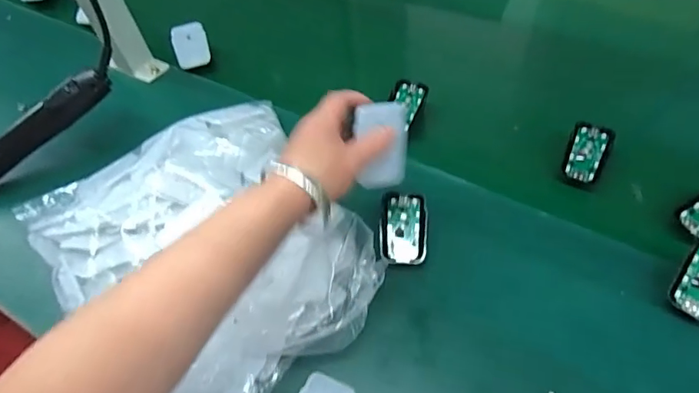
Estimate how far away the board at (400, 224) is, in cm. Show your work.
Opposite edges: (403, 193), (402, 265)
True size: about 7.0 cm
Apparent size = sqrt((403 - 402)^2 + (265 - 193)^2) = 72 px
Focal length: about 470 px
Depth = focal length * true size / apparent size = 470 * 7.0 / 72 = 45.7 cm
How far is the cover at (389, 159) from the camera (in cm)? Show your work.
Opposite edges: (379, 102), (381, 188)
True size: about 7.3 cm
Apparent size = sqrt((381 - 379)^2 + (188 - 102)^2) = 86 px
Depth = focal length * true size / apparent size = 470 * 7.3 / 86 = 39.9 cm
